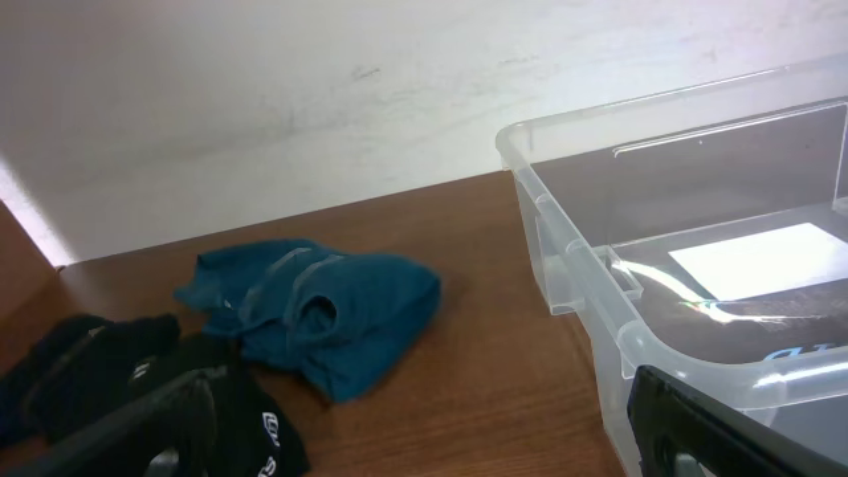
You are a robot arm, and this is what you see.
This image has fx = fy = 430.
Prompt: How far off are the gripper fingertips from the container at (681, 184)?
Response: about 38 cm

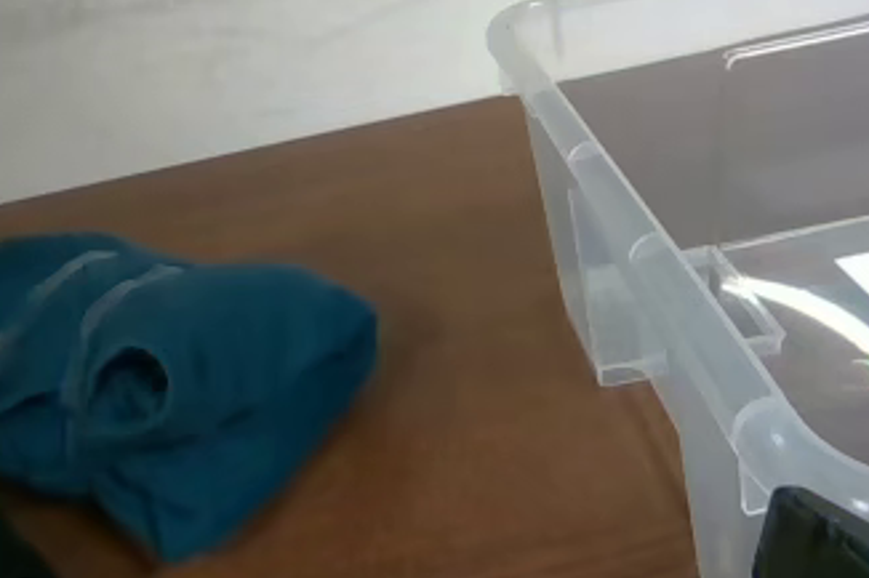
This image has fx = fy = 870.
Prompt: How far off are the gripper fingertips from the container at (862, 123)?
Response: about 38 cm

